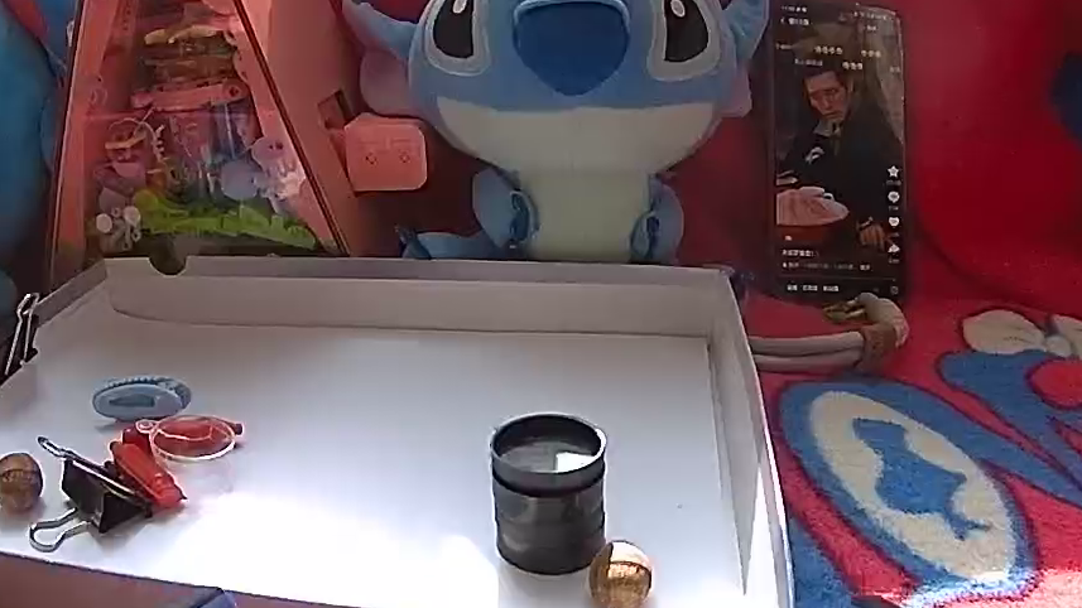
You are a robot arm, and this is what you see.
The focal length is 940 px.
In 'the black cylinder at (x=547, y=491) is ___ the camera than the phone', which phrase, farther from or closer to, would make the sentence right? Closer to
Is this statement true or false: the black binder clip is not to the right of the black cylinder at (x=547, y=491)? True
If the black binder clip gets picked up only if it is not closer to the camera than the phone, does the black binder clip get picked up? No
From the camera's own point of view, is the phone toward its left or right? Right
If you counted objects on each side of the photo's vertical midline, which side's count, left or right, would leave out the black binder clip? Right
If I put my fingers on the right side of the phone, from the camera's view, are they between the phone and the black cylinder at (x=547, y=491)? No
